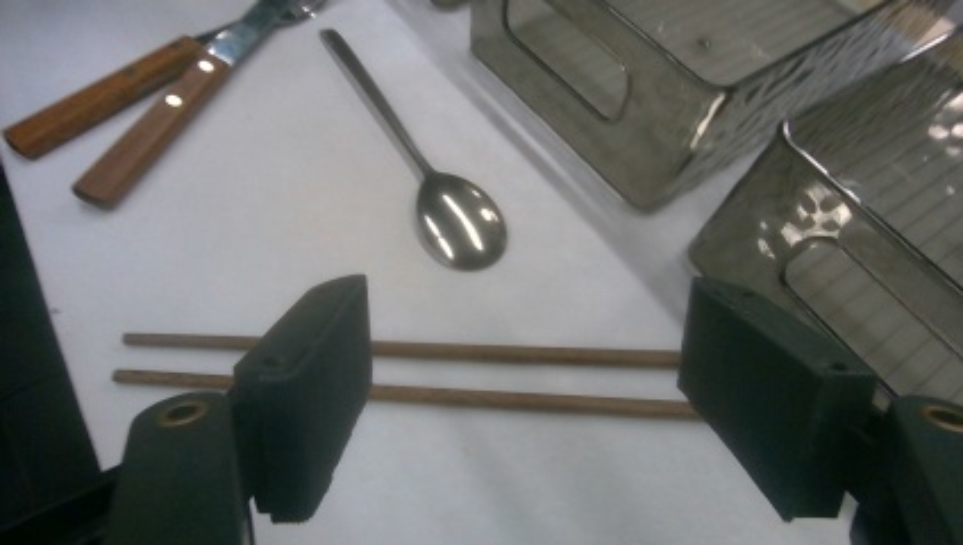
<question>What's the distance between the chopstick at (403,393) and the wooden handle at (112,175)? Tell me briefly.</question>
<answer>Just about 16.3 centimeters.</answer>
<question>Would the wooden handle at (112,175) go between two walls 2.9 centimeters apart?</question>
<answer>Yes</answer>
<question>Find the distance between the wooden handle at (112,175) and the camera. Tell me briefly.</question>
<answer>It's roughly 21.7 centimeters from the lens.</answer>
